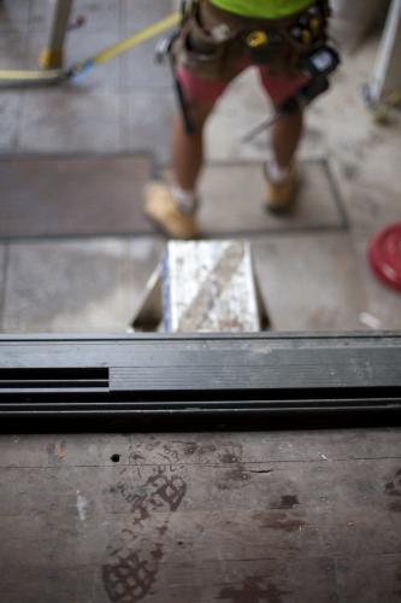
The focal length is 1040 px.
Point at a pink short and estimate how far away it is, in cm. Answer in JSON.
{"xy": [219, 86], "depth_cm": 339.5}
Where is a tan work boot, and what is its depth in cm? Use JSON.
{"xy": [167, 212], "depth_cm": 382.8}
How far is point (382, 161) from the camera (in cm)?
411.4
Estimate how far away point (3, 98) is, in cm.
392.0
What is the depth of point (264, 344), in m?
2.72
